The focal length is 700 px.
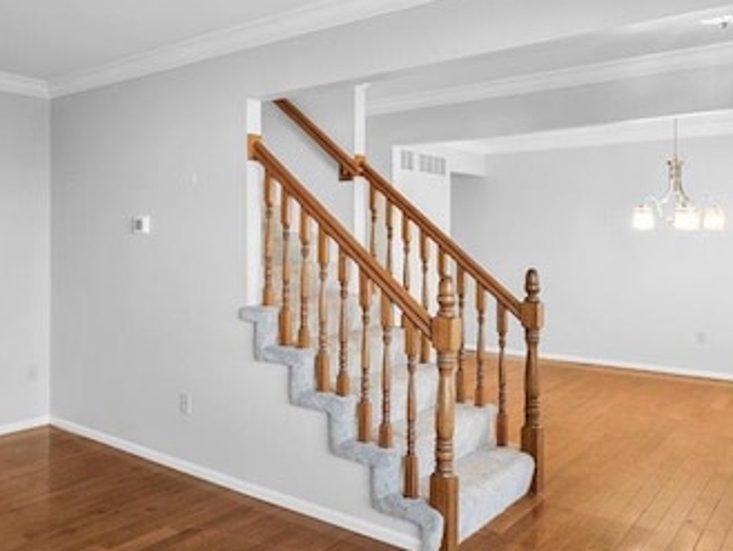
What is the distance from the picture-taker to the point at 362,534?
349 cm

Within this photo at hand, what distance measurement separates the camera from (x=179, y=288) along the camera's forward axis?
4197 mm

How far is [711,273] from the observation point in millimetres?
7935

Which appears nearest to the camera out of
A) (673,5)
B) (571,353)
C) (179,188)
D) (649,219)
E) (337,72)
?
(673,5)

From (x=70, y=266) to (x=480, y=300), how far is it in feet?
9.31

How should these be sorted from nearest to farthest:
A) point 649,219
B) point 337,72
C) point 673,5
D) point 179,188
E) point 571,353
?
point 673,5
point 337,72
point 179,188
point 649,219
point 571,353

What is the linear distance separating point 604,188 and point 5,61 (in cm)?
655

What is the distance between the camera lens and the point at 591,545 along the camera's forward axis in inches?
141

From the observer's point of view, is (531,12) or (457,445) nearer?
(531,12)

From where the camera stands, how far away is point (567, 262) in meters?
8.75

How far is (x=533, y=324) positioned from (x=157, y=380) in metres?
2.29

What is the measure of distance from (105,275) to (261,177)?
1459mm

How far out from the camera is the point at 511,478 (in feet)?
12.9

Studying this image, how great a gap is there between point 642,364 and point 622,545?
5063 millimetres

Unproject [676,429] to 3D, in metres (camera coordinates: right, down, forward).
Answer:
(2.22, 1.12, 5.82)

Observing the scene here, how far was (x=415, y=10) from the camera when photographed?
10.7ft

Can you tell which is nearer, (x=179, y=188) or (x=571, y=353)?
(x=179, y=188)

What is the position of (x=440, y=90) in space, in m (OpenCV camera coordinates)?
(0.56, -1.50, 5.80)

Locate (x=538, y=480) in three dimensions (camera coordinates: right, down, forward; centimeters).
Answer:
(92, 114, 426)

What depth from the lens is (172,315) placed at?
4.24 meters

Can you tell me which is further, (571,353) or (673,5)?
(571,353)

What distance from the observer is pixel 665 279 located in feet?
26.8

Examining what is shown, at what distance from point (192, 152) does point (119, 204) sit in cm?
76
